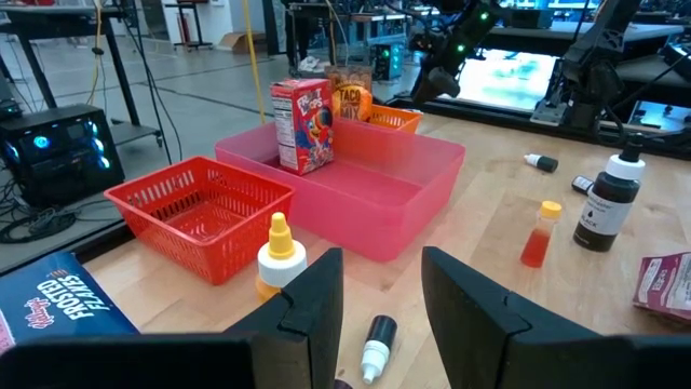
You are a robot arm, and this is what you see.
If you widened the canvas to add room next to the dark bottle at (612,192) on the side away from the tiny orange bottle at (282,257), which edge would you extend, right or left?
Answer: right
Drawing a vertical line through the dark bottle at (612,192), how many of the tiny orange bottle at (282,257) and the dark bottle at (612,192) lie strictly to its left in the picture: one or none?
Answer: one
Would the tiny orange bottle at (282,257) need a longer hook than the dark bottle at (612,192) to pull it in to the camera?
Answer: no
